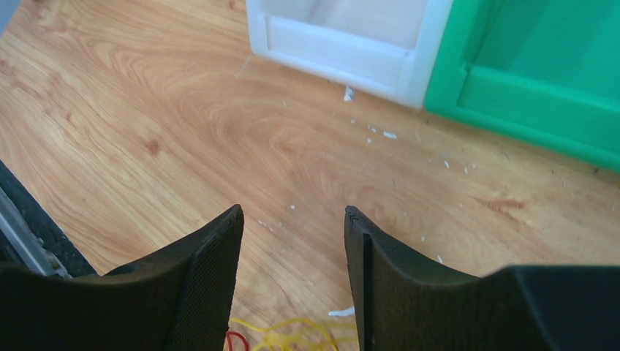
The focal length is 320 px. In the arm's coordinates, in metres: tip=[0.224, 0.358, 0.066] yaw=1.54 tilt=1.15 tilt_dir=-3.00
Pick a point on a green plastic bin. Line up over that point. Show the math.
Green plastic bin: at (498, 76)
Spot straight below the gripper: (329, 225)
Gap right in the image ≈ 0.094 m
Gap up in the image ≈ 0.059 m
Image right, in the arm's axes = (cos(yaw), sin(yaw)) = (cos(1.54), sin(1.54)) = (0.031, 1.000)
Image up, in the arm's axes = (-sin(yaw), cos(yaw)) = (-1.000, 0.031)
Move = gap right × image right + gap up × image up = 0.094 × (0.031, 1.000) + 0.059 × (-1.000, 0.031) = (-0.056, 0.096) m
New position = tip + move = (0.224, 0.358) + (-0.056, 0.096) = (0.168, 0.454) m
Distance to move = √((-0.056)² + 0.096²) = 0.111 m
Lined up before the move (within 0.02 m)? 0.111 ≥ 0.02, so no
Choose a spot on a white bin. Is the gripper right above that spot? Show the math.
White bin: at (363, 43)
Spot straight below the gripper: (329, 225)
Gap right in the image ≈ 0.034 m
Gap up in the image ≈ 0.092 m
Image right, in the arm's axes = (cos(yaw), sin(yaw)) = (cos(1.54), sin(1.54)) = (0.031, 1.000)
Image up, in the arm's axes = (-sin(yaw), cos(yaw)) = (-1.000, 0.031)
Move = gap right × image right + gap up × image up = 0.034 × (0.031, 1.000) + 0.092 × (-1.000, 0.031) = (-0.091, 0.037) m
New position = tip + move = (0.224, 0.358) + (-0.091, 0.037) = (0.133, 0.395) m
Distance to move = √((-0.091)² + 0.037²) = 0.098 m
Lined up (within 0.02 m)? 0.098 ≥ 0.02, so no
